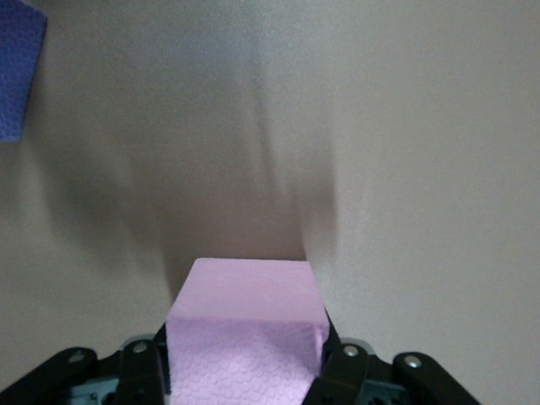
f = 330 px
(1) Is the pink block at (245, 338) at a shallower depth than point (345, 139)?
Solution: Yes
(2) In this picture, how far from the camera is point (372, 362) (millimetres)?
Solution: Around 115 mm.
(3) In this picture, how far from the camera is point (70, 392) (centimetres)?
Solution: I'd say 9.9 cm.
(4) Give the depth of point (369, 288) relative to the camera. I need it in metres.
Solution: Estimated at 0.185 m.
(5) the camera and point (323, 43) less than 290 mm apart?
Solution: Yes
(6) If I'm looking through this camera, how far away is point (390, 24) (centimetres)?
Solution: Maybe 15.7 cm.
